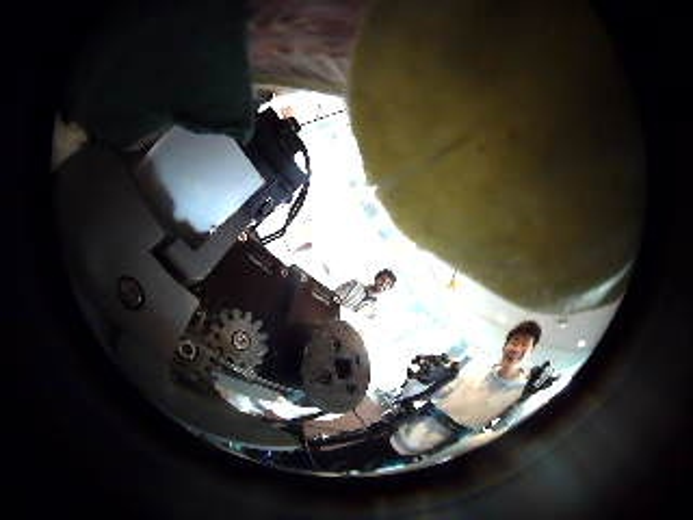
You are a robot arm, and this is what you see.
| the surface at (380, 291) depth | 1.29 m |
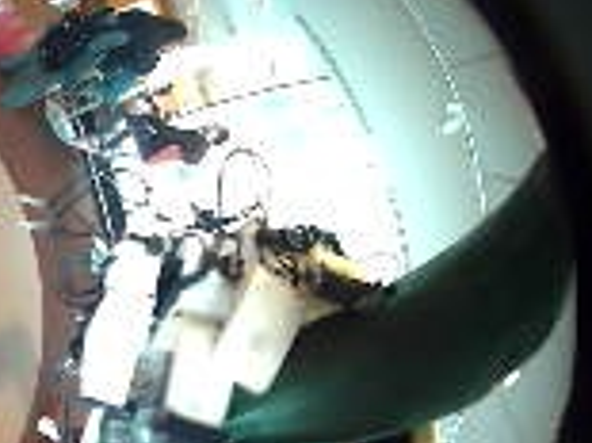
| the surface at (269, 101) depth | 4.01 m |
